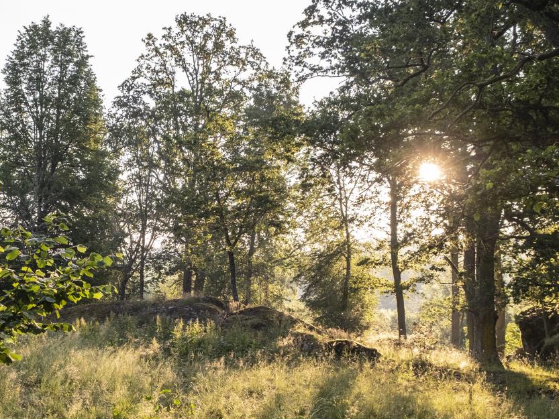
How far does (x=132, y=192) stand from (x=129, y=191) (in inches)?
9.4

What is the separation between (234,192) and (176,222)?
15.7 feet

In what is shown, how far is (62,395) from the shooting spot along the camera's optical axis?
7.83m

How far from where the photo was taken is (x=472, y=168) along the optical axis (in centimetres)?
1474

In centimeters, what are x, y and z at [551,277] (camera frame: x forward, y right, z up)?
(1646, 737, -194)

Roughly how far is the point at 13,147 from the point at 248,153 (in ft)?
37.9

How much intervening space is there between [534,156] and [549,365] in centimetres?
1514

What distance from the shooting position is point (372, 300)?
113ft

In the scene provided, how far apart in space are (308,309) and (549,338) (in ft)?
40.0

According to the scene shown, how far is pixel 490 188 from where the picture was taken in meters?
11.2

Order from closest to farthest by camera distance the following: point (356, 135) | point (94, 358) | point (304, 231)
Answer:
1. point (94, 358)
2. point (356, 135)
3. point (304, 231)

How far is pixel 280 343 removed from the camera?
14225 mm

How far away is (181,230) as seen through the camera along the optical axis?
22.6 m

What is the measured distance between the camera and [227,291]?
3486 centimetres

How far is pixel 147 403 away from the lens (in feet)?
25.8

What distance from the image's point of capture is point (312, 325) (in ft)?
60.5

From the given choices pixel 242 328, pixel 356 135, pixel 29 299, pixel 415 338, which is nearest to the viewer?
pixel 29 299

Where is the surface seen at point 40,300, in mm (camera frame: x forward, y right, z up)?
(3624, -1781, -677)

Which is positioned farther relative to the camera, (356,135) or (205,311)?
(205,311)

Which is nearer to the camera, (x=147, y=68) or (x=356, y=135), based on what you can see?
(x=356, y=135)

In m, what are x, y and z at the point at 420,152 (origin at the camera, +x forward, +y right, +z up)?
(12.99, 3.09, 1.28)

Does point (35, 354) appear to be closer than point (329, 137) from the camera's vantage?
Yes

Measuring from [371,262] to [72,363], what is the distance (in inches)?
700
